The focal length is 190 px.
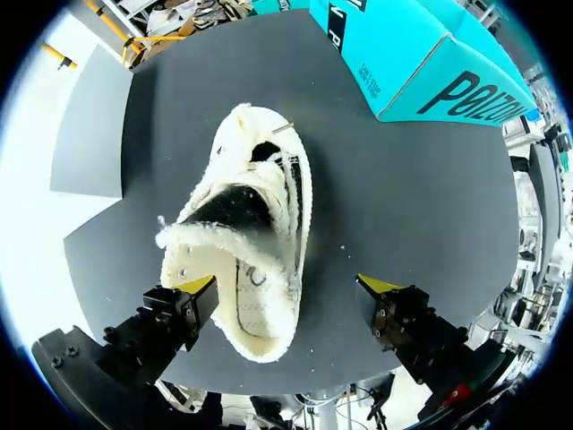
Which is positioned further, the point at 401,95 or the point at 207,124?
the point at 207,124

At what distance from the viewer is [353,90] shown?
0.201 meters

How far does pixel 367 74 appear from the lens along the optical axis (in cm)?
16.7

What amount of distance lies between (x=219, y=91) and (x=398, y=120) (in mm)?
241

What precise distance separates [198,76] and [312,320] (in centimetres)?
37.6

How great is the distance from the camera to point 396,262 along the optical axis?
7.67 inches

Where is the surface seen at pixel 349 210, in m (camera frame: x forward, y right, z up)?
(0.199, 0.067, 0.002)

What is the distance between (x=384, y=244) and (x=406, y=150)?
12.1 cm

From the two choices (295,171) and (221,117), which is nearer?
(295,171)

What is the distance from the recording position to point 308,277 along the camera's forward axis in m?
0.199

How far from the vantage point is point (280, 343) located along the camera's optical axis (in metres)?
0.150

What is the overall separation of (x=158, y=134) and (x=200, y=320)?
257 mm

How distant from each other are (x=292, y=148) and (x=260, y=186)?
5.2 cm

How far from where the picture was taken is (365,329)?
0.195m

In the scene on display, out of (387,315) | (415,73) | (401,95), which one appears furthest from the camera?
(401,95)

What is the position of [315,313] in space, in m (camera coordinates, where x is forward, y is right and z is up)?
(0.198, 0.032, -0.117)

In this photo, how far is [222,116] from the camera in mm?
207

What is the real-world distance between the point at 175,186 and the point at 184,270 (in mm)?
136

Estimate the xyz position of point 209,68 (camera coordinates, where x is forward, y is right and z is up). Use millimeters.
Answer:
(210, -122, 223)

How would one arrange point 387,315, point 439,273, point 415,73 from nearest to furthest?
1. point 387,315
2. point 415,73
3. point 439,273

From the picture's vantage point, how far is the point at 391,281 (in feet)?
0.639

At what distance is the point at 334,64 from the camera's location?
0.202 metres

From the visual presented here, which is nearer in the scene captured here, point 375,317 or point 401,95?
point 375,317
